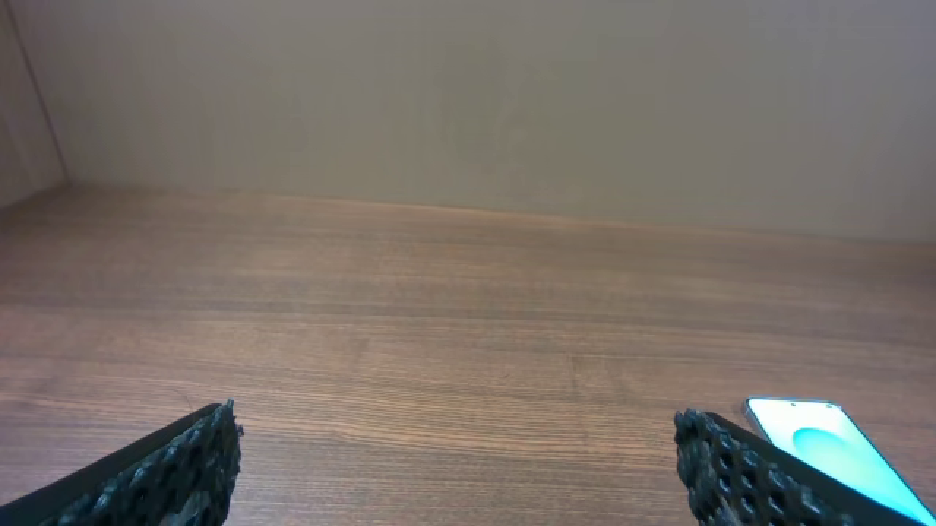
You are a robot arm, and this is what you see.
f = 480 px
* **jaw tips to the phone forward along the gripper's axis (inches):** 7
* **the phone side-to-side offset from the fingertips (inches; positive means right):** 9
